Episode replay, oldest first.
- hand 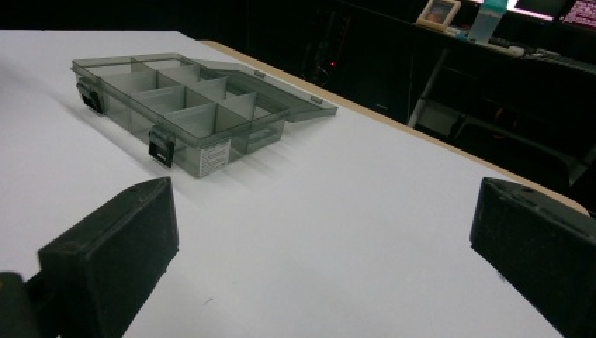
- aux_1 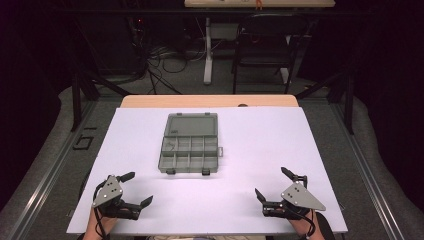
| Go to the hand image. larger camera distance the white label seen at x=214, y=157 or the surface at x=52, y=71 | The surface at x=52, y=71 |
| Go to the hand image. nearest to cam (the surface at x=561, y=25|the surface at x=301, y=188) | The surface at x=301, y=188 |
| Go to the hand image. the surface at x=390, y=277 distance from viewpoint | 8.7 in |
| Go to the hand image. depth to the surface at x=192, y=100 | 12.7 in |
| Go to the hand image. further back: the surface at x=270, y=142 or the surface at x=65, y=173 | The surface at x=270, y=142 |
